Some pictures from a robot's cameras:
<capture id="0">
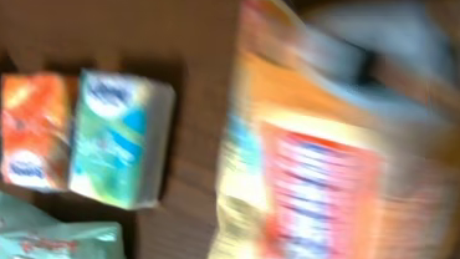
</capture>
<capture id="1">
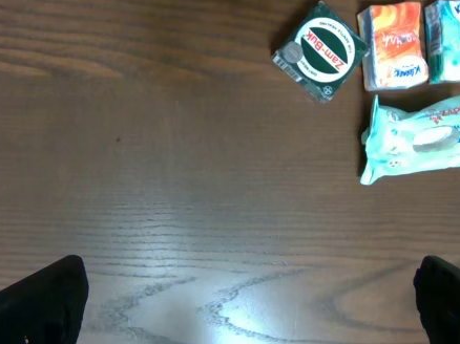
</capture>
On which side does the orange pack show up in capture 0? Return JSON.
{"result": "left"}
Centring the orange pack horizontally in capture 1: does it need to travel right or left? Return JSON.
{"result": "left"}
